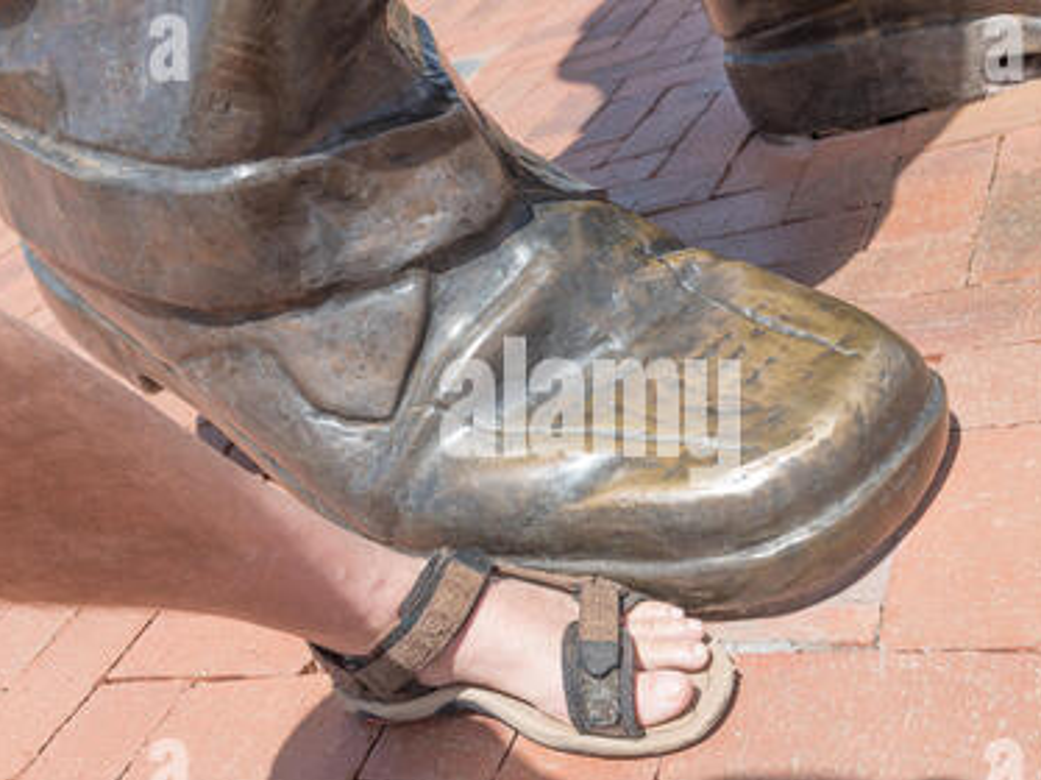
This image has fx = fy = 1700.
If you measured straight from the sandal strap @ (x=416, y=628) to pixel (x=430, y=530) with a ruler, what would you get, in centimeters? No need to be exact. Answer in a sentence.
The real-world distance between the sandal strap @ (x=416, y=628) and pixel (x=430, y=530) is approximately 9 centimeters.
Distance from the weathered brick @ (x=875, y=722) to the brown sandal @ (x=583, y=664), in centimeters? No need to be exact. Answer in a sentence.
The real-world distance between the brown sandal @ (x=583, y=664) and the weathered brick @ (x=875, y=722) is approximately 19 centimeters.
Quick one: depth of the weathered brick @ (x=875, y=722), in centimeters? No need to be exact. Answer in a sentence.
The distance between the lens and the weathered brick @ (x=875, y=722) is 103 centimeters.
does the camera sit more than 70 centimeters from the sandal strap @ (x=416, y=628)
Yes
depth from camera for the brown sandal @ (x=583, y=664)
[centimeters] No need to be exact. Answer in a sentence.
The z-distance from the camera to the brown sandal @ (x=583, y=664) is 109 centimeters.
Which of these is closer to the viewer: pixel (x=246, y=388) or pixel (x=15, y=402)? Answer in a sentence.
Of pixel (x=246, y=388) and pixel (x=15, y=402), the shallower in depth is pixel (x=15, y=402).
what depth is pixel (x=237, y=90) at
[centimeters] No need to be exact. Answer in a sentence.
Pixel (x=237, y=90) appears at a camera distance of 110 centimeters.
